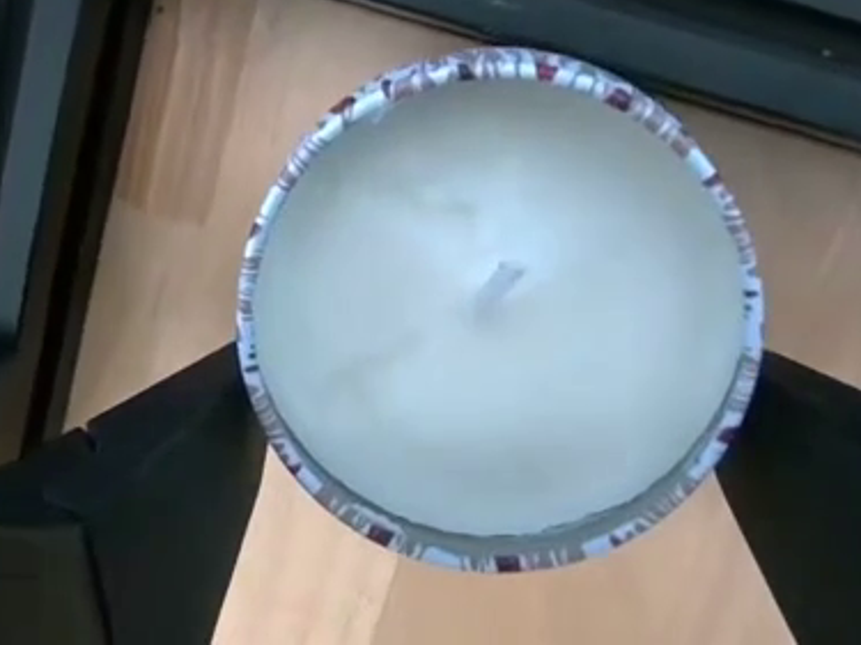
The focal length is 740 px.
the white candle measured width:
5.5 cm
